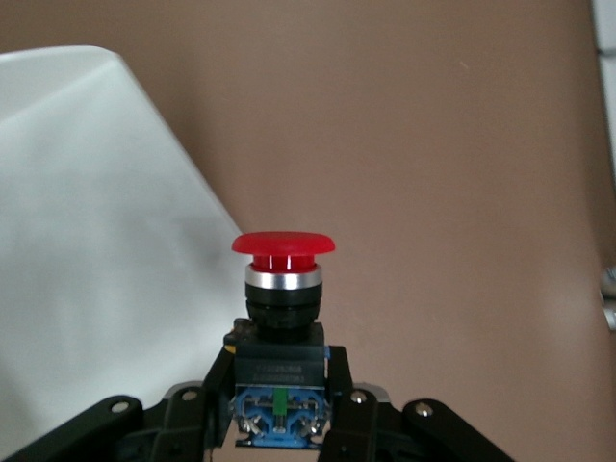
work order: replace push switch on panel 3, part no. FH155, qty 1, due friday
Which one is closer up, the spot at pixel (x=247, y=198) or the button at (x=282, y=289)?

the button at (x=282, y=289)

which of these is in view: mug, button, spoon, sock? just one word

button

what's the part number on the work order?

part no. FH155

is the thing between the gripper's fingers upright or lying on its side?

it's upright

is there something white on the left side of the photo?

yes, there's a big white object on the left.

